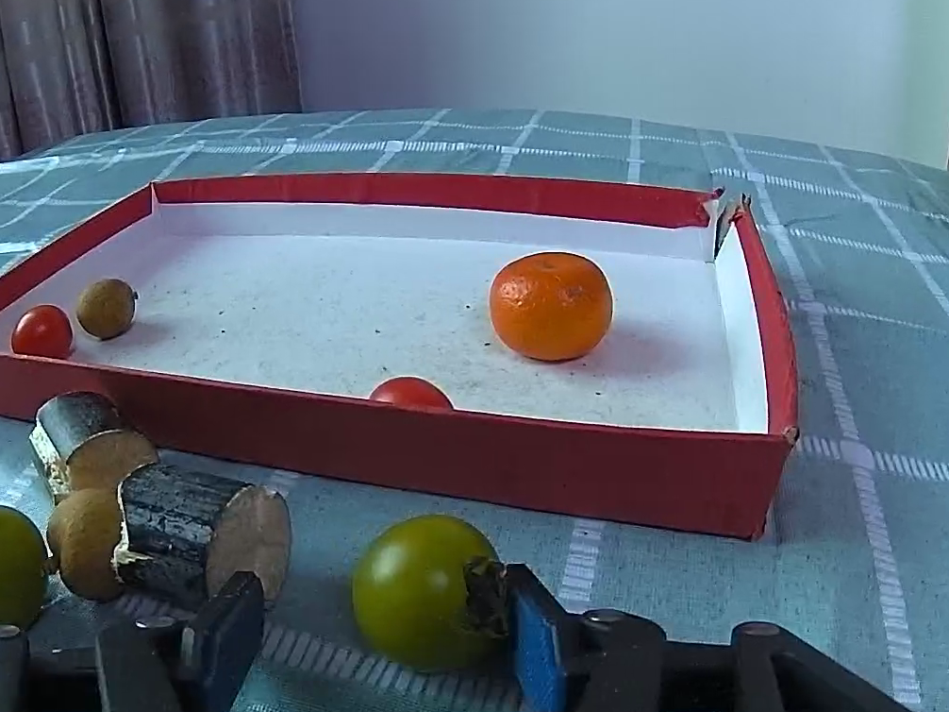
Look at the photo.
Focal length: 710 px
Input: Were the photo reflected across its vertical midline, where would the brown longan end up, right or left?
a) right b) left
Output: a)
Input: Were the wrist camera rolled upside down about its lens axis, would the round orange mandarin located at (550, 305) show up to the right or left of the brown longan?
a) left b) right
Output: a)
